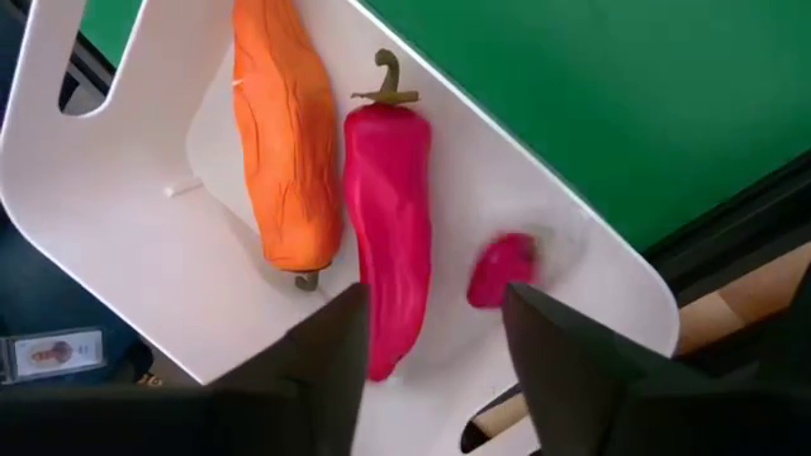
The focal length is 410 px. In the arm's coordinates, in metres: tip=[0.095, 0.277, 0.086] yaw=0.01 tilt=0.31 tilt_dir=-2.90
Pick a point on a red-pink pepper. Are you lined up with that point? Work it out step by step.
Red-pink pepper: pixel (385, 202)
Going straight down, the gripper lands at: (486, 185)
Error right in the image ≈ -0.037 m
Error up in the image ≈ 0.001 m
Image right, in the arm's axes = (cos(yaw), sin(yaw)) = (cos(0.01), sin(0.01)) = (1.000, 0.010)
Image up, in the arm's axes = (-sin(yaw), cos(yaw)) = (-0.010, 1.000)
Move = error right × image right + error up × image up = -0.037 × (1.000, 0.010) + 0.001 × (-0.010, 1.000) = (-0.037, 0.001) m
Target = tip + move = (0.095, 0.277) + (-0.037, 0.001) = (0.058, 0.278) m
Distance to move = √((-0.037)² + 0.001²) = 0.037 m
Lined up (within 0.02 m)? 0.037 ≥ 0.02, so no
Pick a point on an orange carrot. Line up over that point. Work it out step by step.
Orange carrot: pixel (290, 139)
Going straight down, the gripper lands at: (486, 185)
Error right in the image ≈ -0.076 m
Error up in the image ≈ 0.026 m
Image right, in the arm's axes = (cos(yaw), sin(yaw)) = (cos(0.01), sin(0.01)) = (1.000, 0.010)
Image up, in the arm's axes = (-sin(yaw), cos(yaw)) = (-0.010, 1.000)
Move = error right × image right + error up × image up = -0.076 × (1.000, 0.010) + 0.026 × (-0.010, 1.000) = (-0.076, 0.025) m
Target = tip + move = (0.095, 0.277) + (-0.076, 0.025) = (0.019, 0.302) m
Distance to move = √((-0.076)² + 0.025²) = 0.080 m
Lined up before the move (within 0.02 m)? 0.080 ≥ 0.02, so no
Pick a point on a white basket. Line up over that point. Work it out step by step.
White basket: pixel (151, 265)
Going straight down, the gripper lands at: (486, 185)
Error right in the image ≈ -0.136 m
Error up in the image ≈ -0.029 m
Image right, in the arm's axes = (cos(yaw), sin(yaw)) = (cos(0.01), sin(0.01)) = (1.000, 0.010)
Image up, in the arm's axes = (-sin(yaw), cos(yaw)) = (-0.010, 1.000)
Move = error right × image right + error up × image up = -0.136 × (1.000, 0.010) + (-0.029) × (-0.010, 1.000) = (-0.136, -0.030) m
Target = tip + move = (0.095, 0.277) + (-0.136, -0.030) = (-0.041, 0.247) m
Distance to move = √((-0.136)² + (-0.030)²) = 0.139 m
Lined up before the move (within 0.02 m)? 0.139 ≥ 0.02, so no
